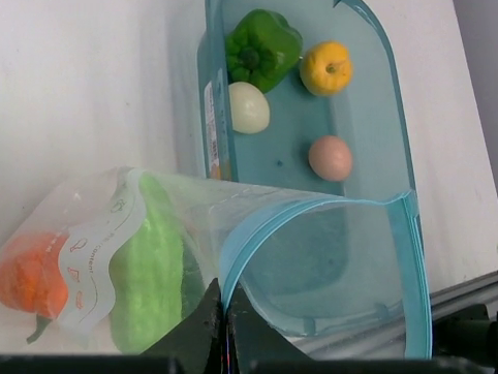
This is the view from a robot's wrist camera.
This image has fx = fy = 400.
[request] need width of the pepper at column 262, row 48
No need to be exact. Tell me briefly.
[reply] About 8 centimeters, judging by the image.
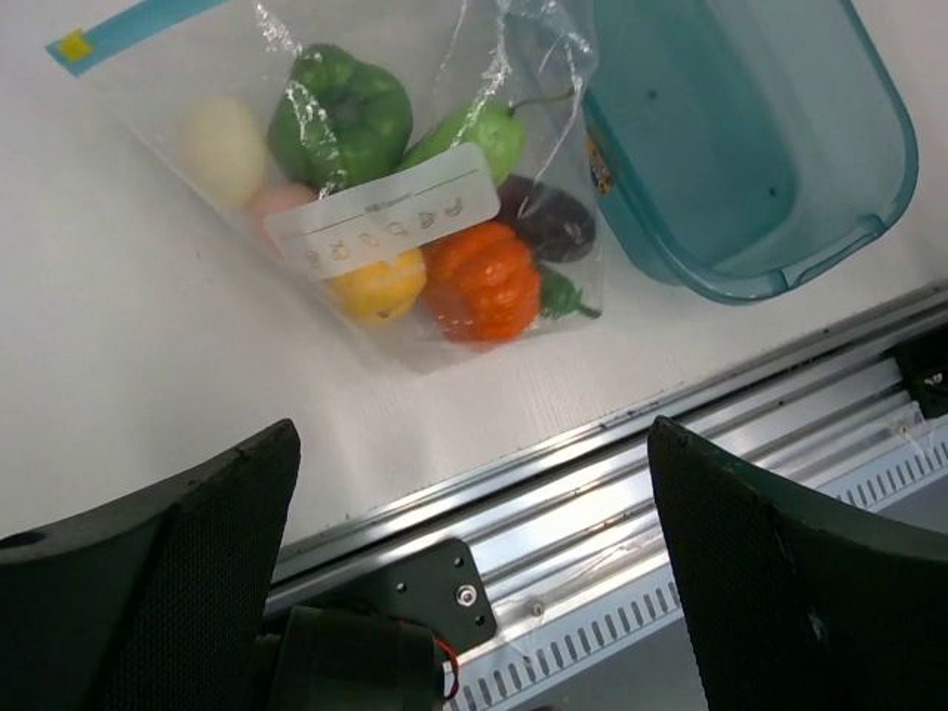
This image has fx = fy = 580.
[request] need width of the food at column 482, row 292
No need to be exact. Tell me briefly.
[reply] About 7 centimeters, judging by the image.
